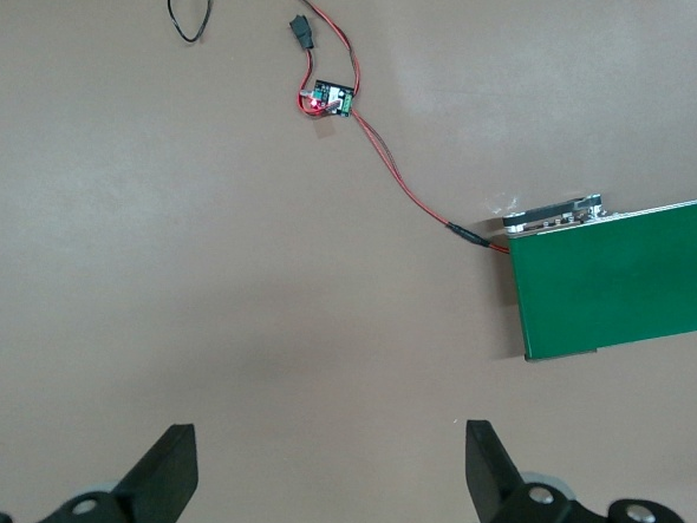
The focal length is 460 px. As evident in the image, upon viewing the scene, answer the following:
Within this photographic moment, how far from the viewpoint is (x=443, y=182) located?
58.0 cm

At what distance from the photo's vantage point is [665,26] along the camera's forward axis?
52.4 cm

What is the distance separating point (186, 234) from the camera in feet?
2.04

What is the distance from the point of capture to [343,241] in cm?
60.5

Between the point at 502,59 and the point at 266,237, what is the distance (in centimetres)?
37.1

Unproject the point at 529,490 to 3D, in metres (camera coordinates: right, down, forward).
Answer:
(0.043, 0.054, 0.106)

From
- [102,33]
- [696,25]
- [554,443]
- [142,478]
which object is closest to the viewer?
[142,478]

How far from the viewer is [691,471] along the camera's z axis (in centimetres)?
61.7

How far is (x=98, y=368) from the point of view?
2.195 ft

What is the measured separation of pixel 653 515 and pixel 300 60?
1.898ft

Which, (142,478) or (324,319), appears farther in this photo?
(324,319)

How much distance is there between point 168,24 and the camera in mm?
575

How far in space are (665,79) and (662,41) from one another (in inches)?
1.72

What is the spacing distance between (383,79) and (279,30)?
0.14 metres

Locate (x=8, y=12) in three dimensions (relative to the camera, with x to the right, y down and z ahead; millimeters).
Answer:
(-429, -315, 590)

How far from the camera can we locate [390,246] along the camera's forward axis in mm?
600

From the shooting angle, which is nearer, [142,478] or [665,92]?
[142,478]

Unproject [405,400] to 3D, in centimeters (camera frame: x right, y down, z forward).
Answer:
(8.0, 19.4, 63.5)

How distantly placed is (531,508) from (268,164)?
547mm

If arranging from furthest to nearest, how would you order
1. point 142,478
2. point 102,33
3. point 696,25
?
point 102,33 → point 696,25 → point 142,478

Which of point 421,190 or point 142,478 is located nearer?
point 142,478

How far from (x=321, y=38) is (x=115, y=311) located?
463 mm

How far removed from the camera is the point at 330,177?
59.1cm
